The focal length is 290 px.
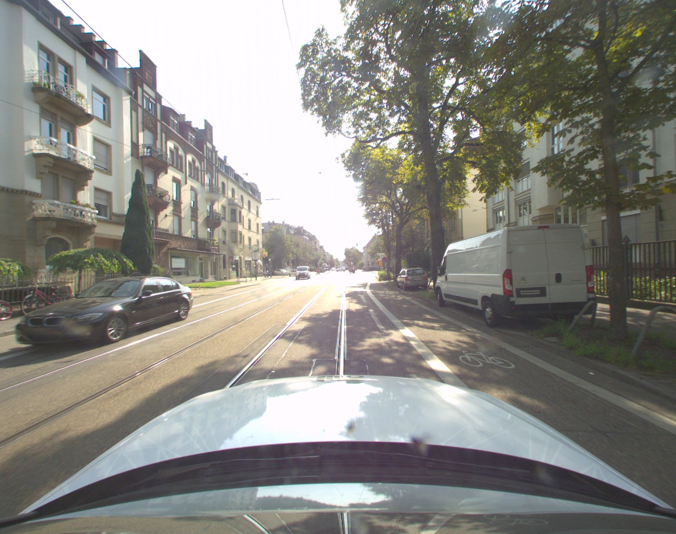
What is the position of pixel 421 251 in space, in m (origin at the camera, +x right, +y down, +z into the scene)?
(11.65, -2.18, 40.51)

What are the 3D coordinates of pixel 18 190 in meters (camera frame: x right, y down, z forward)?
(-16.82, -3.99, 15.14)

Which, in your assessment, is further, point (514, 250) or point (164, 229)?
point (164, 229)

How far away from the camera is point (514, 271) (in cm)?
682

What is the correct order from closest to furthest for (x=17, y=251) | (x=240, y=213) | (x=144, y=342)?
(x=144, y=342) → (x=17, y=251) → (x=240, y=213)

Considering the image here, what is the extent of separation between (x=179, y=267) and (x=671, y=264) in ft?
117

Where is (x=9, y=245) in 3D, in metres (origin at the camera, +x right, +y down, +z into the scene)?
(-16.94, -1.09, 14.81)

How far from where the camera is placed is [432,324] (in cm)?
795

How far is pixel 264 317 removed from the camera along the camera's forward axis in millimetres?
9197

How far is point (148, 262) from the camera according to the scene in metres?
17.0

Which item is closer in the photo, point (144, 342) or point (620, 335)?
point (620, 335)

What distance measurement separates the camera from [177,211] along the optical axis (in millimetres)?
30023

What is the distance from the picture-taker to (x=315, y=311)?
1019cm

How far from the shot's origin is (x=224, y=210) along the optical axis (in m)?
42.0

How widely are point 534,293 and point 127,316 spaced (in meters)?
9.48

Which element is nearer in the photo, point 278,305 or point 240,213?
point 278,305

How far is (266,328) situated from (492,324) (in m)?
5.81

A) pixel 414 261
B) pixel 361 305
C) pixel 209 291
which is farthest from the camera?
pixel 414 261

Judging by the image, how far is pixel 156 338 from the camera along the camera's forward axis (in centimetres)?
663

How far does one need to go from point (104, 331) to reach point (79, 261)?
10.1 m

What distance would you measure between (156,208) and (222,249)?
1453 cm

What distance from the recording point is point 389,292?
60.1ft

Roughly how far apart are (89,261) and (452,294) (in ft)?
52.9
